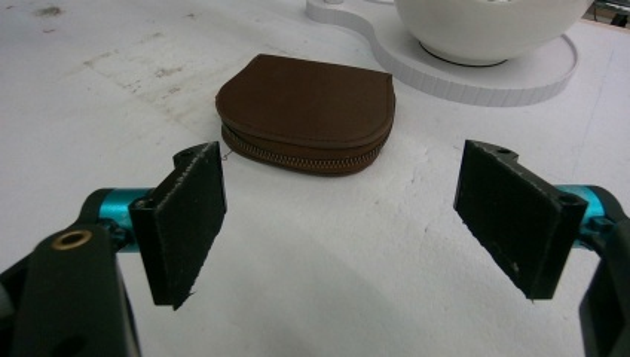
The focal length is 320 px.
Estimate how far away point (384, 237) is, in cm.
16.0
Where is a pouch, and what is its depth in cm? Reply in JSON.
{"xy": [305, 110], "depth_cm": 18.4}
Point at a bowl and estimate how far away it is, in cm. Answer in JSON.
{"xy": [476, 33], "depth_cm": 20.9}
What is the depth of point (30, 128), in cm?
21.7
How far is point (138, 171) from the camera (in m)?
0.19
